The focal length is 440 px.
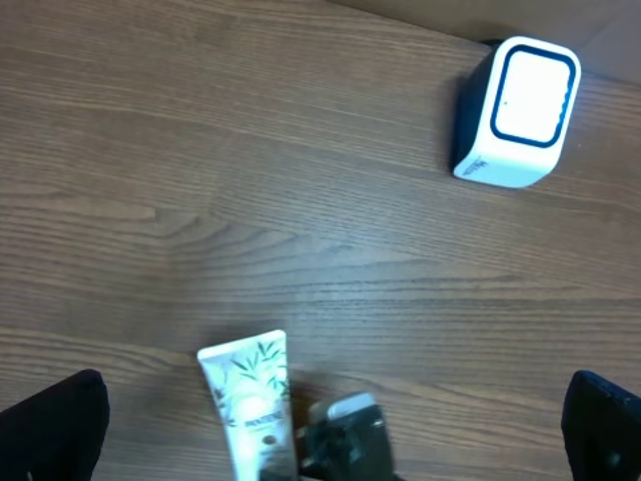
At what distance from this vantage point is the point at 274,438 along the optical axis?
14.15 inches

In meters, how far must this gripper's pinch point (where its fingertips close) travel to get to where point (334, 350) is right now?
0.322

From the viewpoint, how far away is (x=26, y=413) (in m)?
0.074

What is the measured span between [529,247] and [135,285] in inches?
15.63

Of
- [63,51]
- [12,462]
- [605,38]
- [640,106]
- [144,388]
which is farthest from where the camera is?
[640,106]

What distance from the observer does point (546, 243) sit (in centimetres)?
46.5

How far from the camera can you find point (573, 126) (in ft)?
1.617

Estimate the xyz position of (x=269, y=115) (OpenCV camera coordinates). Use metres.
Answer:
(-0.051, -0.124, 0.432)

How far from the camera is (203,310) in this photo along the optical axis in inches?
15.52

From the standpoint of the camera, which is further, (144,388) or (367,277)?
(367,277)

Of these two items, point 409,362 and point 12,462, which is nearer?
point 12,462

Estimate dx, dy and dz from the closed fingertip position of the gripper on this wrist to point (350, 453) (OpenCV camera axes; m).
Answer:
(0.018, 0.101, 0.177)

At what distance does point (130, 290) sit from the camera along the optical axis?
1.267 feet

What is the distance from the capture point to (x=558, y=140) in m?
0.405

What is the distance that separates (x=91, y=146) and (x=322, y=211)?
0.221 meters

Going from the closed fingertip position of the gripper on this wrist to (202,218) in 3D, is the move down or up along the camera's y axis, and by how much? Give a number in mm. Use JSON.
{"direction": "up", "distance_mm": 55}

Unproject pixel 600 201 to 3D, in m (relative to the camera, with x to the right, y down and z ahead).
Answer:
(0.319, -0.045, 0.485)

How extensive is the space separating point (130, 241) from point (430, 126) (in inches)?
12.63

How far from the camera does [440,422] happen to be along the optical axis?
1.365 ft

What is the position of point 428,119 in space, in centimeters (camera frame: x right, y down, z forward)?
(11.5, -12.9, 46.1)

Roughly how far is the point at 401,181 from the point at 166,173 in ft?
0.755

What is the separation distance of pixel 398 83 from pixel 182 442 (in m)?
0.408

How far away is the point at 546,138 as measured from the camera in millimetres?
402

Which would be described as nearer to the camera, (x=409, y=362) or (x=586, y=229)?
(x=409, y=362)

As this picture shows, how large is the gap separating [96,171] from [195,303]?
150 mm

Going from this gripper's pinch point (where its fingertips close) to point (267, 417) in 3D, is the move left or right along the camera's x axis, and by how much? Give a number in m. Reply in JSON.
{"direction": "left", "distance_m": 0.044}

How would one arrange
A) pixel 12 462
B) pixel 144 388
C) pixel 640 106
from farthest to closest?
pixel 640 106
pixel 144 388
pixel 12 462
